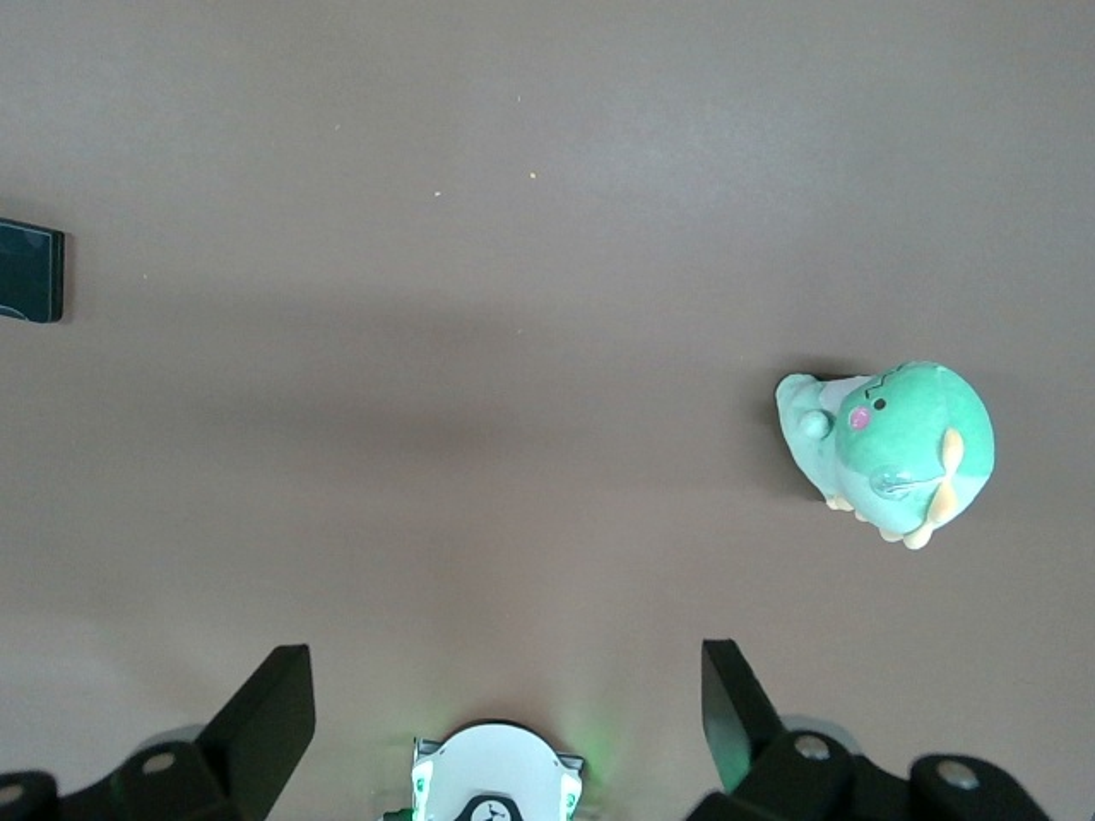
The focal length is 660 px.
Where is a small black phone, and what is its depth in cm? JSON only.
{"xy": [31, 248], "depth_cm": 57.1}
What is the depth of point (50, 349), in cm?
61.2
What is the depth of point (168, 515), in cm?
66.0
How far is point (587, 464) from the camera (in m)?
0.64
